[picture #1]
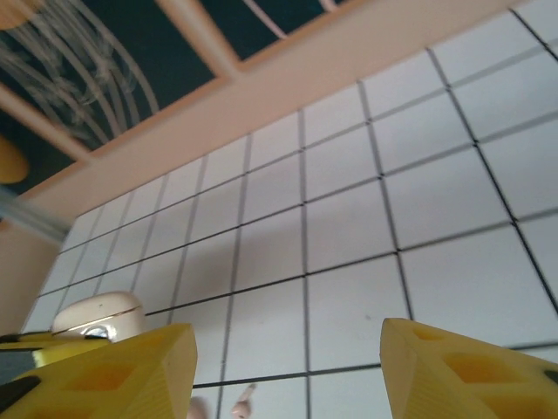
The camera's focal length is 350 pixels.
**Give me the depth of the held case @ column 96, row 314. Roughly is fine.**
21 centimeters

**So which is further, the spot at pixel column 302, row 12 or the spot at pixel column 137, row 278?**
the spot at pixel column 137, row 278

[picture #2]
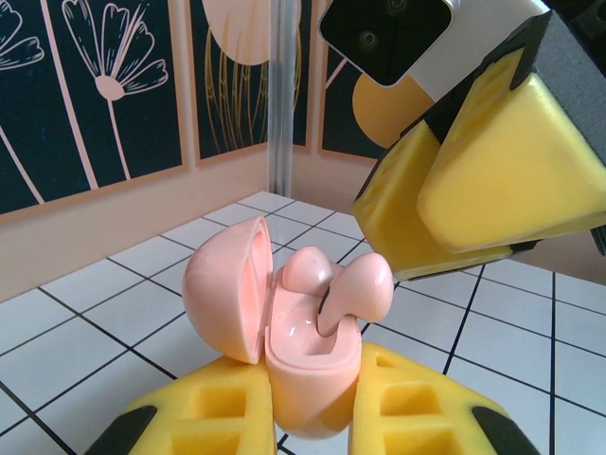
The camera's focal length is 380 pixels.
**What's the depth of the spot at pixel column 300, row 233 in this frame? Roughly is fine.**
69 centimeters

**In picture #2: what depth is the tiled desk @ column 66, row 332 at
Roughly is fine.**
43 centimeters

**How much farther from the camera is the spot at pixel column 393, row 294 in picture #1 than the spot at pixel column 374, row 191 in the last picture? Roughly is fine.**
19 centimeters

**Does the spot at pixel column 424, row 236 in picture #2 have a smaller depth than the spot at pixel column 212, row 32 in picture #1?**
yes

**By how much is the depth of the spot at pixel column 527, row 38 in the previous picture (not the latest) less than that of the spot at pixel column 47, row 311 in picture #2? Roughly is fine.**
7 centimeters

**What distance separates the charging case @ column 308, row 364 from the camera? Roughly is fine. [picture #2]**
7 centimeters

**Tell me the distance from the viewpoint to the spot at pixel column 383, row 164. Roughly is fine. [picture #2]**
14 centimeters

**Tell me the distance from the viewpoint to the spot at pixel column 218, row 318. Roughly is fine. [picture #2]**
7 centimeters

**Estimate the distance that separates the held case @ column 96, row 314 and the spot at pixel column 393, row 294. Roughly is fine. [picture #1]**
24 centimeters

